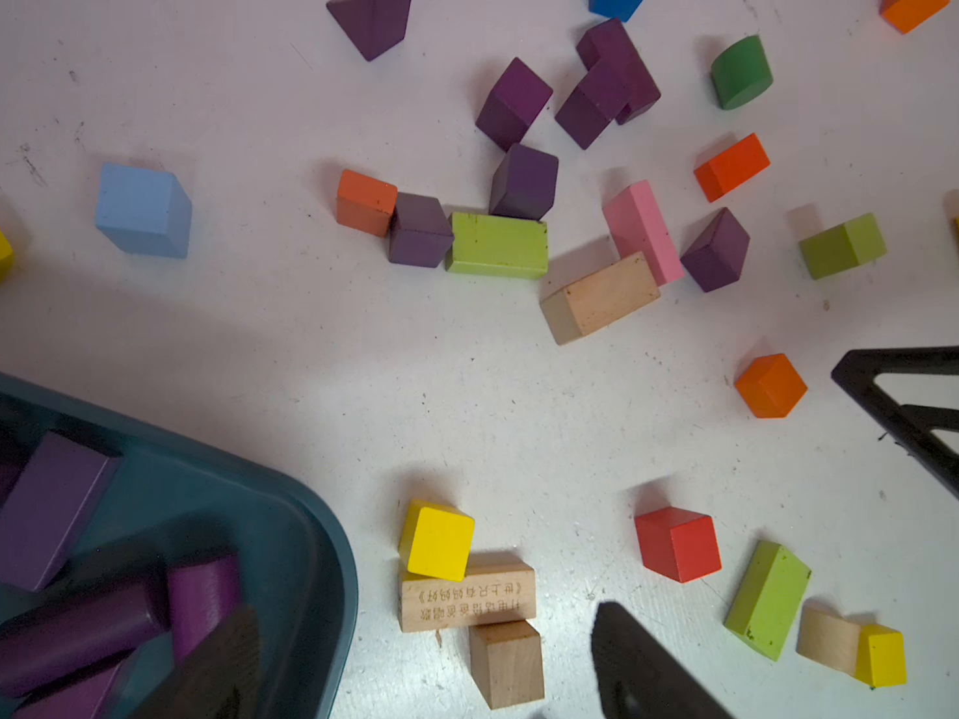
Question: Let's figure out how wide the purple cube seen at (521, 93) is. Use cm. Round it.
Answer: approx. 3 cm

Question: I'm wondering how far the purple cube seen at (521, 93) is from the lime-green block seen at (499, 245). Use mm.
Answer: approx. 83 mm

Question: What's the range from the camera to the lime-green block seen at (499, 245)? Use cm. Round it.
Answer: approx. 25 cm

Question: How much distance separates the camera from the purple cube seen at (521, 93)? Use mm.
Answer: approx. 253 mm

